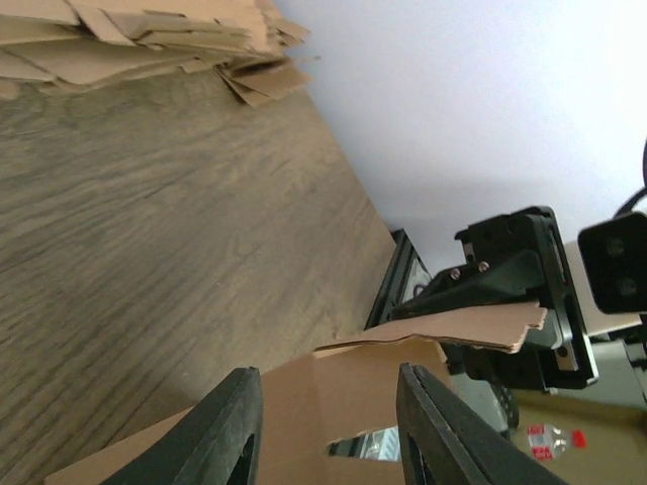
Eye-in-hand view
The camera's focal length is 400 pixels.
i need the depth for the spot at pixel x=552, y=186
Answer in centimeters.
67.8 centimeters
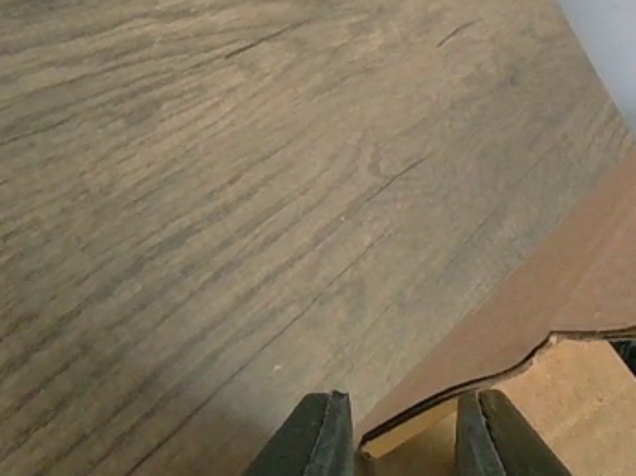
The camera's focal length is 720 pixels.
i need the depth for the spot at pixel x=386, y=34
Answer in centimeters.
45.8 centimeters
